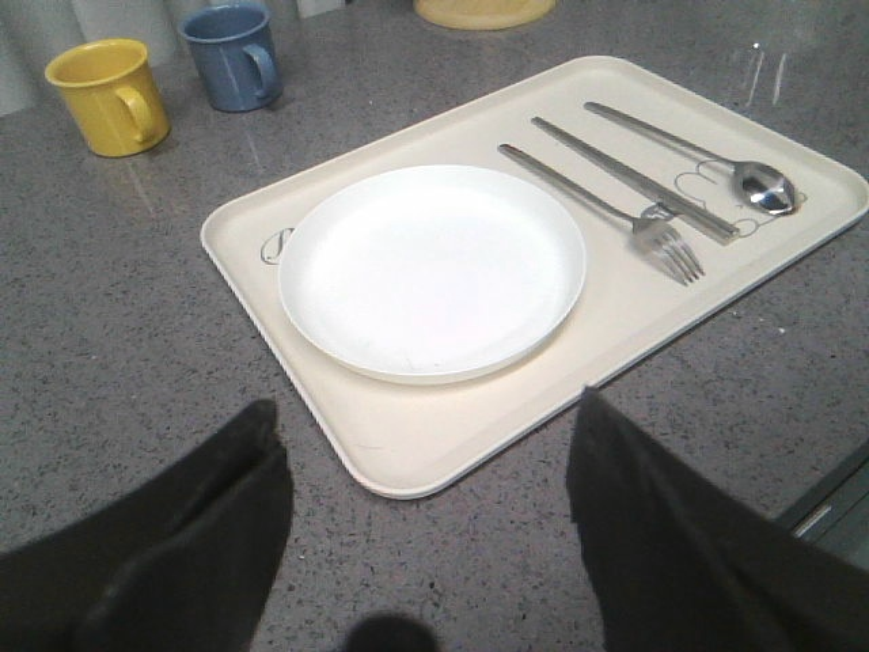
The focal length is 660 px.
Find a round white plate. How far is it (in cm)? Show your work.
Position in the image: (429, 275)
Edge pixels: (280, 275), (584, 275)
Size in the image = 584 - 280 = 304 px
Physical size ≈ 17.9 cm
Distance from the camera = focal length · physical size / size in the image = 660 · 17.9 / 304 = 38.9 cm
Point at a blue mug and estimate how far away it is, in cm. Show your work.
Position in the image: (227, 37)
Edge pixels: (195, 64), (273, 50)
Size in the image = √((273 - 195)² + (64 - 50)²) = 79 px
Physical size ≈ 6.7 cm
Distance from the camera = focal length · physical size / size in the image = 660 · 6.7 / 79 = 56.0 cm
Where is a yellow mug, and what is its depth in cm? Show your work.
Position in the image: (116, 114)
Edge pixels: (90, 43), (124, 155)
Size in the image = √((124 - 90)² + (155 - 43)²) = 117 px
Physical size ≈ 9.1 cm
Distance from the camera = focal length · physical size / size in the image = 660 · 9.1 / 117 = 51.3 cm
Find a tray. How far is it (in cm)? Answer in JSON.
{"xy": [405, 440], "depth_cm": 33.1}
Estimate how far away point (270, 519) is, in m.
0.10
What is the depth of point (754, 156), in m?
0.47
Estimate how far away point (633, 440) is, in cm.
9.4
